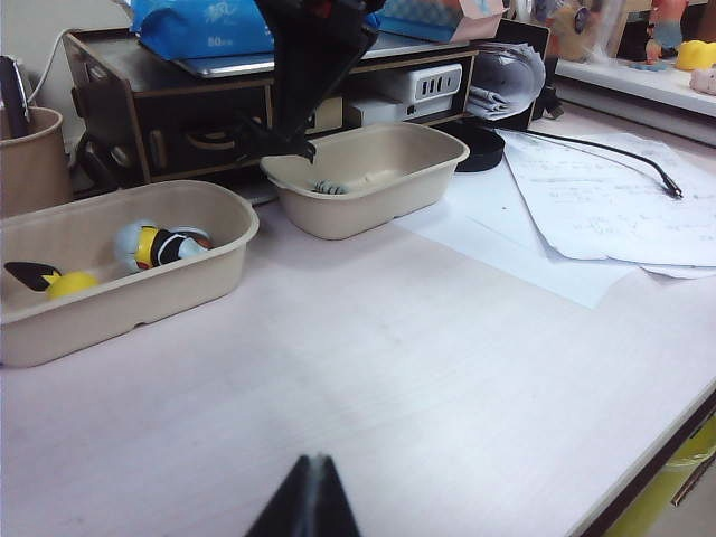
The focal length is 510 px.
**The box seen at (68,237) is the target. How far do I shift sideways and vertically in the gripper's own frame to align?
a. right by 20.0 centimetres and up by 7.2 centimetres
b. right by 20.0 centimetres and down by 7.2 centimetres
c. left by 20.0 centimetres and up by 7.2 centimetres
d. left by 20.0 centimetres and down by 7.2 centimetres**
d

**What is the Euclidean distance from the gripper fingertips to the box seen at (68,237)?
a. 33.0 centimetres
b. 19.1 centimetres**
a

